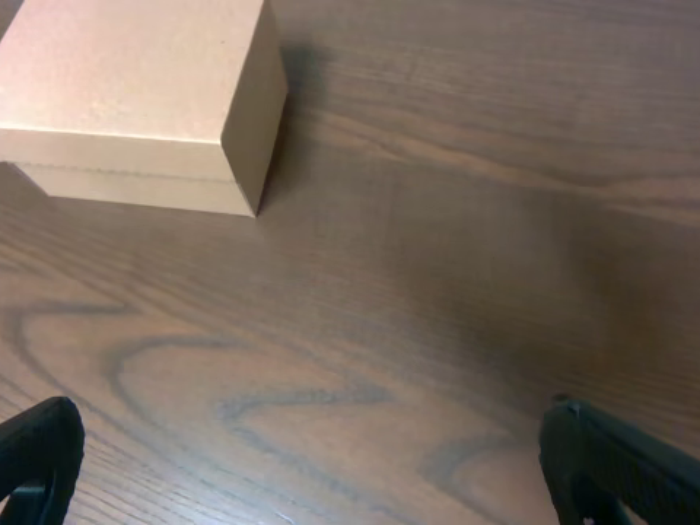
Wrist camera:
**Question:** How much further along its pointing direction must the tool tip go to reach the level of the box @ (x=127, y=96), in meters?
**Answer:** 0.249

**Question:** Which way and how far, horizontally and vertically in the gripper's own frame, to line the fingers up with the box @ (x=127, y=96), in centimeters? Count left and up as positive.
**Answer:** [+11.8, +4.1]

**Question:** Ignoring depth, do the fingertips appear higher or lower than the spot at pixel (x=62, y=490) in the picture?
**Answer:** higher

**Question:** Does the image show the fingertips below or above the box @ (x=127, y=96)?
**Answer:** below

